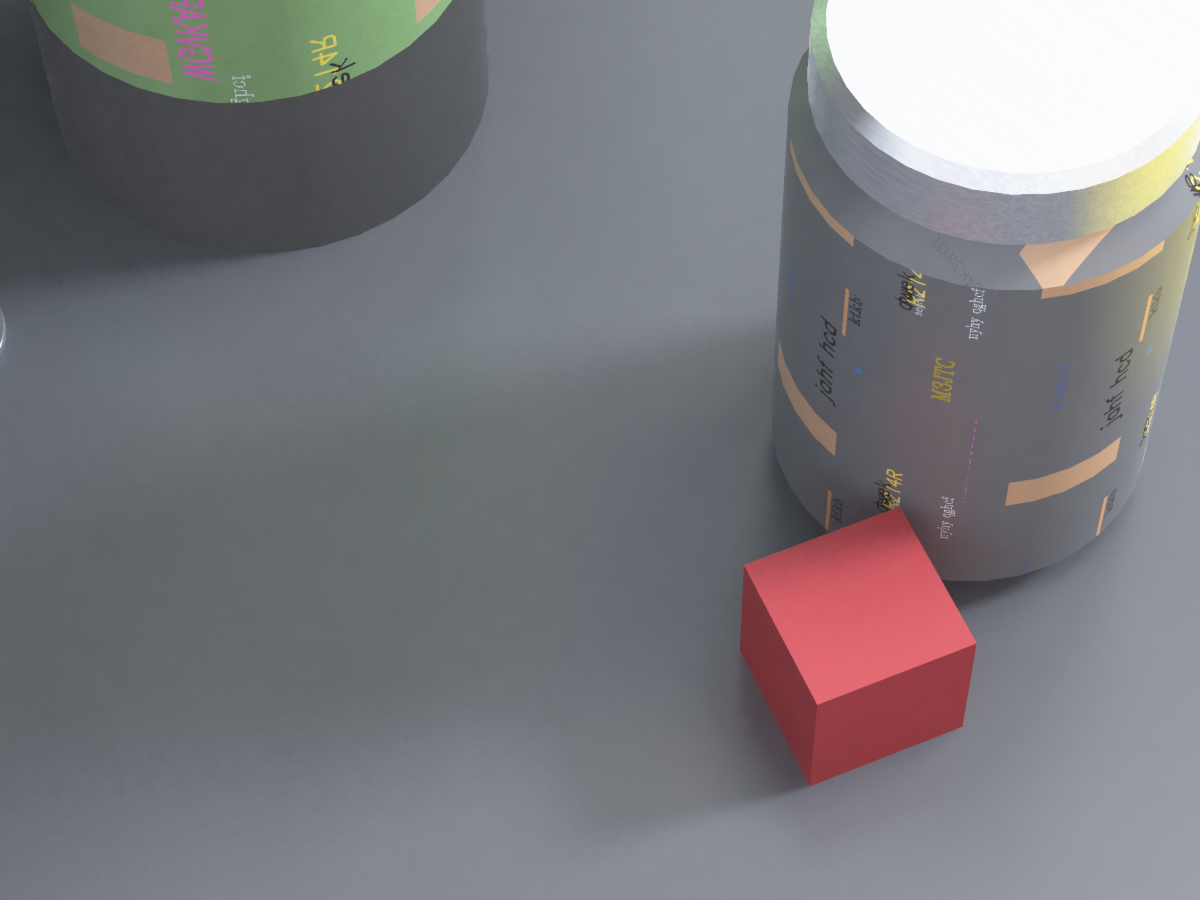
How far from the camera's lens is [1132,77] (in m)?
0.428

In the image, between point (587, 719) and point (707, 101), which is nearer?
point (587, 719)

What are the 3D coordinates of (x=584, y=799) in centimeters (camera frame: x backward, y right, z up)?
(-48.5, -0.2, -5.3)

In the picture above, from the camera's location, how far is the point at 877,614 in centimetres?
47.2

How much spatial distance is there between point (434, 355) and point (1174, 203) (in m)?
0.141

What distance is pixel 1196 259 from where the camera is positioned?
0.539 m

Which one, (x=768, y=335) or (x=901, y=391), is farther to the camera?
(x=768, y=335)

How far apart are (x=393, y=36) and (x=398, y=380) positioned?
0.057m

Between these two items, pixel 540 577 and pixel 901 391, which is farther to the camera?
pixel 540 577

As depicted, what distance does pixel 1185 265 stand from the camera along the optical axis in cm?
45.7

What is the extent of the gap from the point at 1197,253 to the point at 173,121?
172 millimetres

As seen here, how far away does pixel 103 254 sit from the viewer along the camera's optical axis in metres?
0.543

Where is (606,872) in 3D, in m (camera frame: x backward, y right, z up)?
(-0.479, 0.001, -0.063)

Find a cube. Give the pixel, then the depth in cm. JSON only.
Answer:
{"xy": [855, 645], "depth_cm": 47.0}

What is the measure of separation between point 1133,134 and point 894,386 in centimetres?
5.7

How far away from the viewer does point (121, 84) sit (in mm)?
513

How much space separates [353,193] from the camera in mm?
534

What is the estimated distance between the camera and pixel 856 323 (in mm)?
454
